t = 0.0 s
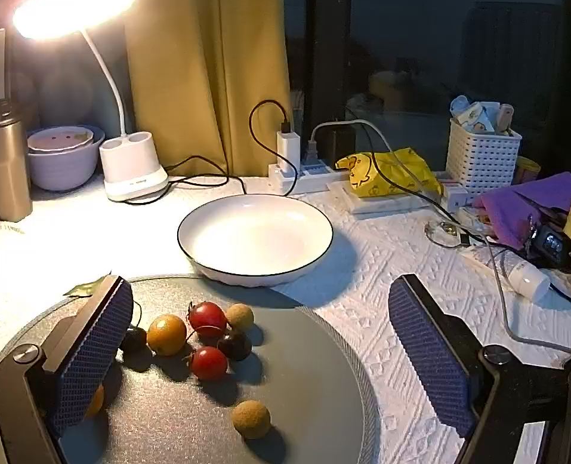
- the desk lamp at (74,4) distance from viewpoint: 32 centimeters
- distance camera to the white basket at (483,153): 49 centimeters
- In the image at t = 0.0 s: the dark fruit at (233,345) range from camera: 28 centimeters
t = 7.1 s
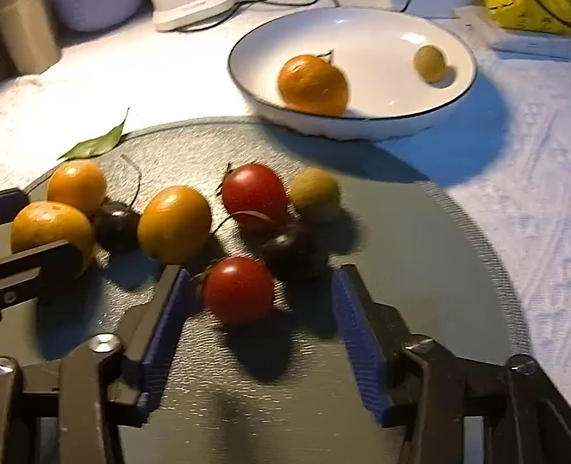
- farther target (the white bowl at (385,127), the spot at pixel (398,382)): the white bowl at (385,127)
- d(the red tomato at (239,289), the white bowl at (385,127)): 12 centimeters
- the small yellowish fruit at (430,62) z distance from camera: 23 centimeters
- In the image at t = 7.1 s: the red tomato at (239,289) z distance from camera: 13 centimeters
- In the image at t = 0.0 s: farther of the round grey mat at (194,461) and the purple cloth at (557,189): the purple cloth
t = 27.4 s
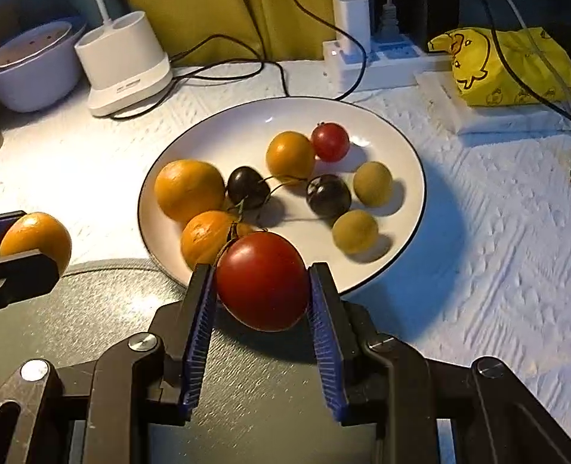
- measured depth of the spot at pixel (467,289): 19 centimeters
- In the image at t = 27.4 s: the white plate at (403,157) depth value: 23 centimeters
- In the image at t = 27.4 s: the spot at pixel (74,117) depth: 35 centimeters
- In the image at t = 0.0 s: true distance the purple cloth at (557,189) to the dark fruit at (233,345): 51 centimeters
